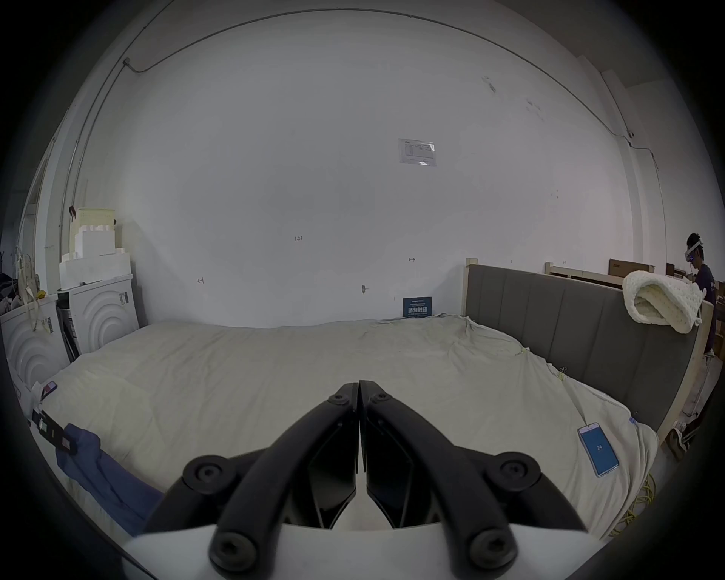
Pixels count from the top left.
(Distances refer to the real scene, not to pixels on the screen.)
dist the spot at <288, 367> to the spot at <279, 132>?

I get 1218mm.

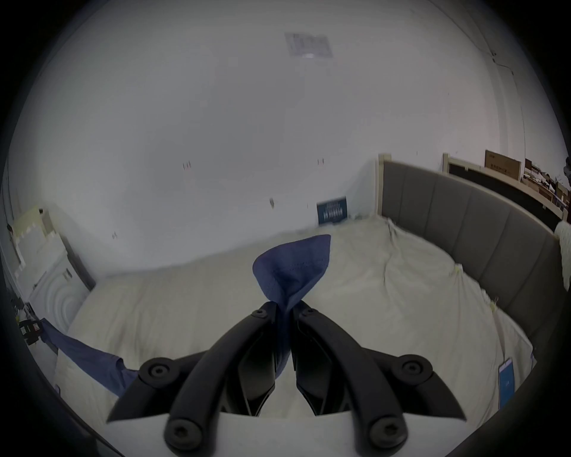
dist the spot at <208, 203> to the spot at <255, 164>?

I get 287mm.

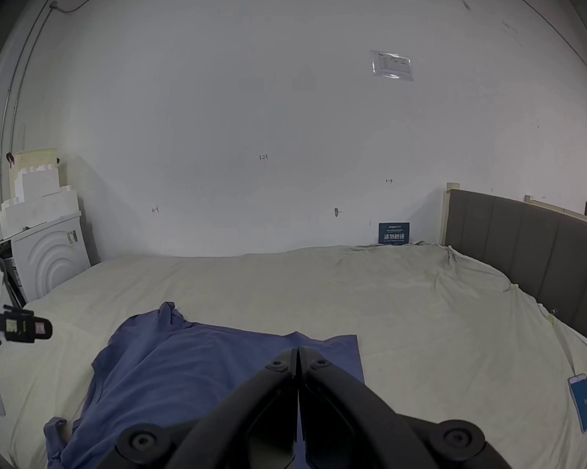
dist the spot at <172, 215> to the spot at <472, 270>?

I get 1414mm.

